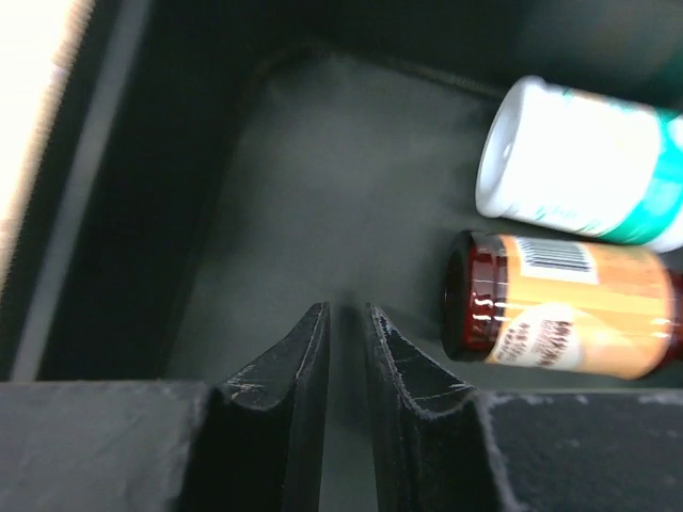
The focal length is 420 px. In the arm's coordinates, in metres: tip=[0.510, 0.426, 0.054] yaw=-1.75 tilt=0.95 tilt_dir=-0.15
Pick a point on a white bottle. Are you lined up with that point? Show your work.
White bottle: at (587, 164)
Where the gripper would land if lowered vertically: (349, 310)
Offset right in the picture ≈ 0.072 m
Offset up in the picture ≈ 0.044 m
Picture right, in the arm's axes = (cos(yaw), sin(yaw)) = (cos(-1.75), sin(-1.75)) = (-0.178, -0.984)
Picture up, in the arm's axes = (-sin(yaw), cos(yaw)) = (0.984, -0.178)
Move = offset right * picture right + offset up * picture up = 0.072 * (-0.178, -0.984) + 0.044 * (0.984, -0.178) = (0.030, -0.079) m
New position = tip + move = (0.510, 0.426) + (0.030, -0.079) = (0.540, 0.347) m
Length of the move = sqrt(0.030^2 + (-0.079)^2) = 0.085 m
Lined up (within 0.02 m)? 0.085 >= 0.02, so no
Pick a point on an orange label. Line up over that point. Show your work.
Orange label: at (589, 306)
Where the gripper would land if lowered vertically: (349, 310)
Offset right in the picture ≈ 0.072 m
Offset up in the picture ≈ 0.003 m
Picture right, in the arm's axes = (cos(yaw), sin(yaw)) = (cos(-1.75), sin(-1.75)) = (-0.178, -0.984)
Picture up, in the arm's axes = (-sin(yaw), cos(yaw)) = (0.984, -0.178)
Move = offset right * picture right + offset up * picture up = 0.072 * (-0.178, -0.984) + 0.003 * (0.984, -0.178) = (-0.010, -0.071) m
New position = tip + move = (0.510, 0.426) + (-0.010, -0.071) = (0.500, 0.355) m
Length of the move = sqrt((-0.010)^2 + (-0.071)^2) = 0.072 m
Lined up already (within 0.02 m)? 0.072 >= 0.02, so no
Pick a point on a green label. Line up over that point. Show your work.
Green label: at (655, 212)
Where the gripper would land if lowered vertically: (349, 310)
Offset right in the picture ≈ 0.095 m
Offset up in the picture ≈ 0.030 m
Picture right, in the arm's axes = (cos(yaw), sin(yaw)) = (cos(-1.75), sin(-1.75)) = (-0.178, -0.984)
Picture up, in the arm's axes = (-sin(yaw), cos(yaw)) = (0.984, -0.178)
Move = offset right * picture right + offset up * picture up = 0.095 * (-0.178, -0.984) + 0.030 * (0.984, -0.178) = (0.013, -0.099) m
New position = tip + move = (0.510, 0.426) + (0.013, -0.099) = (0.523, 0.327) m
Length of the move = sqrt(0.013^2 + (-0.099)^2) = 0.100 m
Lined up already (within 0.02 m)? 0.100 >= 0.02, so no
